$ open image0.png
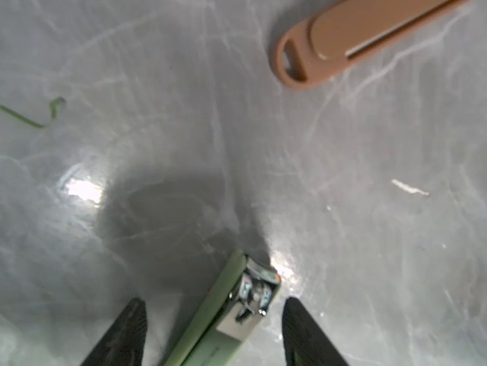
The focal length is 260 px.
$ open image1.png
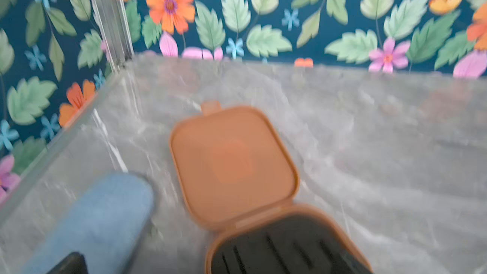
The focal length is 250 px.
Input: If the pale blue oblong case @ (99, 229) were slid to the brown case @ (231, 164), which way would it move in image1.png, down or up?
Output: up
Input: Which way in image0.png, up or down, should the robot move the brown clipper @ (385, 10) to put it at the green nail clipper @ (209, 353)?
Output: down
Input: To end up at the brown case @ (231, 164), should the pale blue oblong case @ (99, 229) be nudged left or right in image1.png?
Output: right
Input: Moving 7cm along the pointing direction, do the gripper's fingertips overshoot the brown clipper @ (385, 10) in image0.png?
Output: Yes
